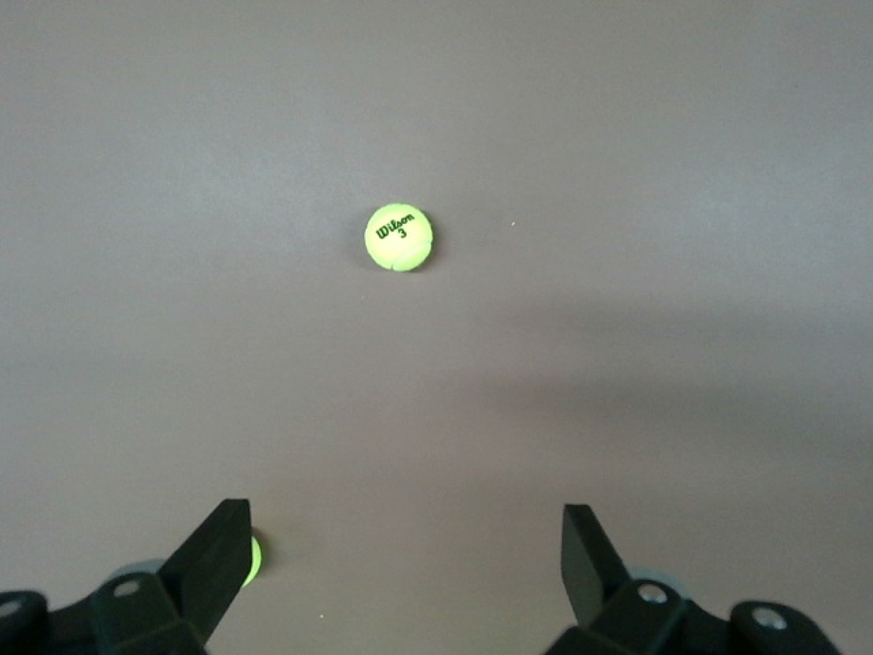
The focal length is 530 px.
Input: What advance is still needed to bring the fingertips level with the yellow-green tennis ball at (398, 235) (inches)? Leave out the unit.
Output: 14
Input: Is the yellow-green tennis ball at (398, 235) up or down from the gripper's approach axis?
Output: up
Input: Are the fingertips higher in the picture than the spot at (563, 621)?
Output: yes
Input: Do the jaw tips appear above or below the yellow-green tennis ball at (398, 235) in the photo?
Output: below
